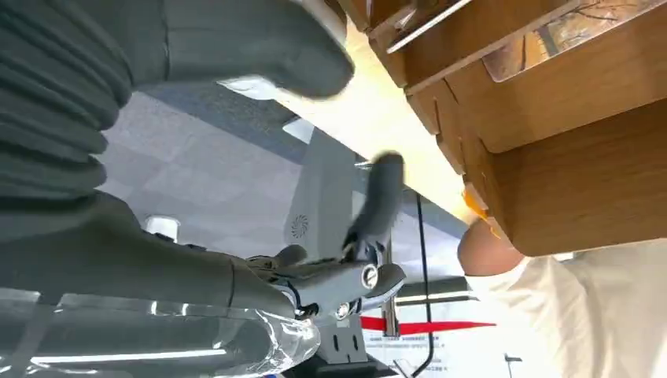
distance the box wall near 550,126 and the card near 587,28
5.2 cm.

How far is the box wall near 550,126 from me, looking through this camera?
18.0 cm.

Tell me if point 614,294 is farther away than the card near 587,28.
Yep.

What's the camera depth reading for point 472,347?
445.4 cm.

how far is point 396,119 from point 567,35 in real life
16.2 cm.

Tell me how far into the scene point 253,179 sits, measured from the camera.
204.3 cm.

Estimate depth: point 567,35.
14.4 cm.

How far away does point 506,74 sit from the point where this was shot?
16.3 cm.

